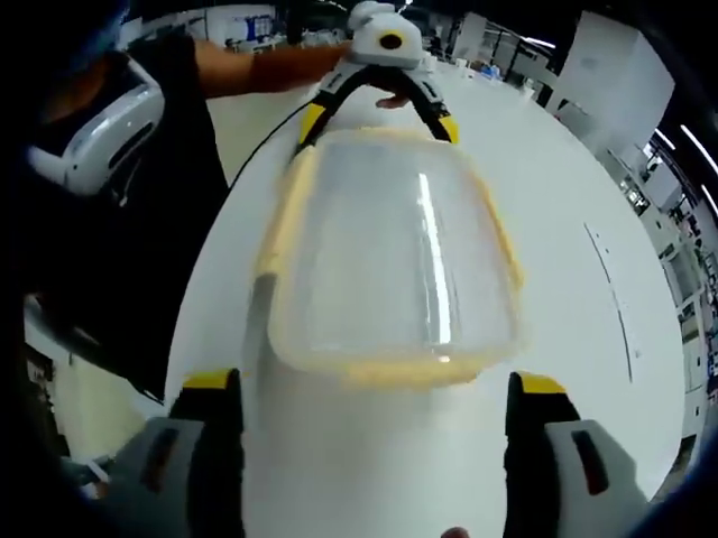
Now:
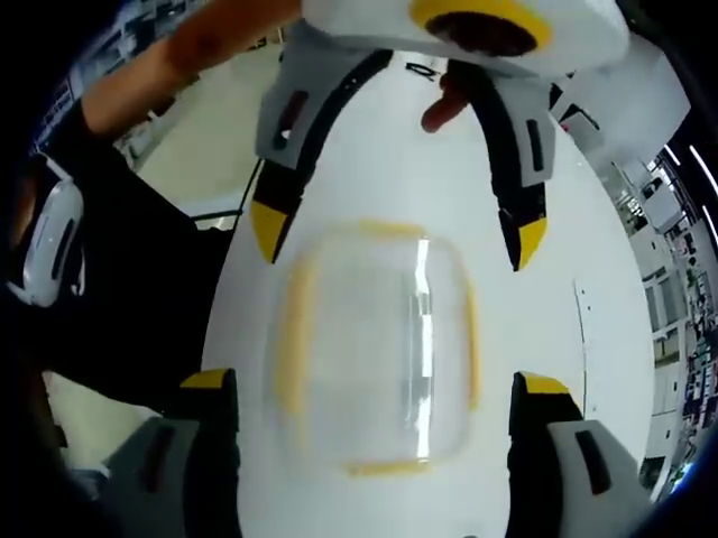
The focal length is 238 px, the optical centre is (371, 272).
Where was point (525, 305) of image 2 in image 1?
[542, 234]
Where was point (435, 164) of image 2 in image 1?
hidden
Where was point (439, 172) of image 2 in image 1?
hidden
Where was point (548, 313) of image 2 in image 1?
[567, 246]
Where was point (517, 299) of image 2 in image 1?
[532, 228]
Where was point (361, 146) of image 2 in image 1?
[360, 115]
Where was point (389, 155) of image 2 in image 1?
[387, 120]
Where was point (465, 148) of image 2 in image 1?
[458, 118]
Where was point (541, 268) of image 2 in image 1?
[550, 207]
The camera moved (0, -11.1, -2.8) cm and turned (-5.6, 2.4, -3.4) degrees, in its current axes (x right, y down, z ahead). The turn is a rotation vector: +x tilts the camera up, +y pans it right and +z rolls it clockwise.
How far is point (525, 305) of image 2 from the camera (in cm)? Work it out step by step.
Same point in image 1: (542, 234)
Lens distortion: too large to triangulate
Estimated depth ~ 28.9 cm
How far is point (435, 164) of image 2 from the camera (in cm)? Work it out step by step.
Same point in image 1: hidden, so can't triangulate
Estimated depth ~ 37.8 cm
